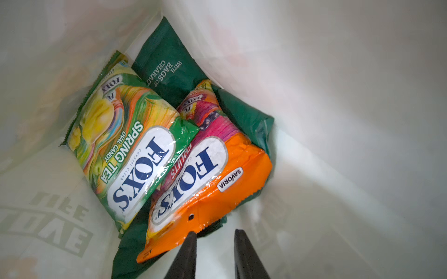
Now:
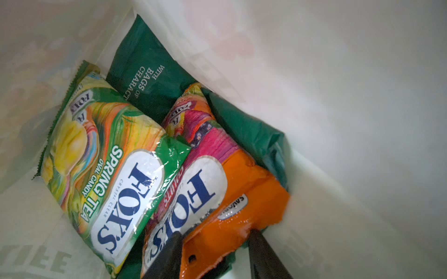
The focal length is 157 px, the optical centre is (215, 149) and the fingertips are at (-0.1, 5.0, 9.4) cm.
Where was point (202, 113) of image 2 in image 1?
[212, 104]
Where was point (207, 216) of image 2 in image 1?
[209, 182]
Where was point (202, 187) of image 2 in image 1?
[208, 160]
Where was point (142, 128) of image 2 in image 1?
[161, 109]
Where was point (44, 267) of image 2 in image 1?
[68, 213]
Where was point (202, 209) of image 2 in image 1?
[207, 176]
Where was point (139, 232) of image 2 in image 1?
[149, 195]
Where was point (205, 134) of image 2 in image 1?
[213, 120]
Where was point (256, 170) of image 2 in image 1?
[250, 148]
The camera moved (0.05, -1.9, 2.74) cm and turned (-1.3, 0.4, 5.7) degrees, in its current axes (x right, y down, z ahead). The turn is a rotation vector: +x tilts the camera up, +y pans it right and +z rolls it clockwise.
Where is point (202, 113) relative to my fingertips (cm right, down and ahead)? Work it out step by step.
In image 1: (212, 104)
Lens distortion: small, but non-square pixels can throw off triangulation
Depth by eye ≈ 13.4 cm
Right of the camera ≈ -1.1 cm
Down from the camera ≈ -2.9 cm
Offset = (right, down, depth) - fingertips = (-1.1, -2.9, 13.4) - (-0.1, 5.0, 9.4) = (-1.0, -7.9, 4.0) cm
If I closed now, would that point be between the fingertips? no
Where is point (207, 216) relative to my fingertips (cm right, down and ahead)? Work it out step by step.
In image 1: (209, 182)
Lens distortion: small
Corrected for the turn = (209, 182) rotated by (1.3, -0.4, -5.7) degrees = (211, 179)
Shift in y = 179 - 216 = -37 px
Pixels from centre = 179 - 149 = 30 px
Depth = (focal length · move down - pixels from centre · move ahead) / shift = (157 · (-1.9) - 30 · 2.74) / (-37) = (-298.3 - 82.2) / (-37) = -380.5 / (-37) = 10.3 cm
Right of the camera ≈ -0.6 cm
Down from the camera ≈ 4.1 cm
Offset = (right, down, depth) - fingertips = (-0.6, 4.1, 10.3) - (-0.1, 5.0, 9.4) = (-0.5, -0.9, 0.9) cm
If I closed now, would that point be between the fingertips? maybe
